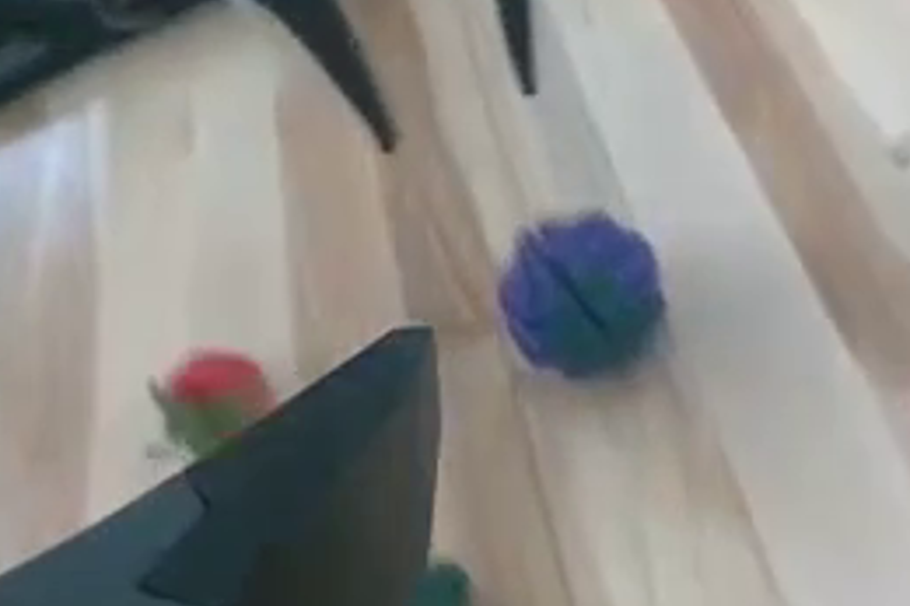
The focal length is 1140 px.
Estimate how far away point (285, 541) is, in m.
0.066
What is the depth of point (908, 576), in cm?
28.1
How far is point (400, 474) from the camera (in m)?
0.089
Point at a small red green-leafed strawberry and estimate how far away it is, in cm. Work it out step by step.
Position in the image: (215, 397)
Endpoints: (165, 429), (256, 364)
Apparent span = sqrt((256 - 165)^2 + (429 - 364)^2) = 112 px
Actual span: about 3.6 cm
Depth = focal length * actual span / apparent span = 1140 * 3.6 / 112 = 36.6 cm
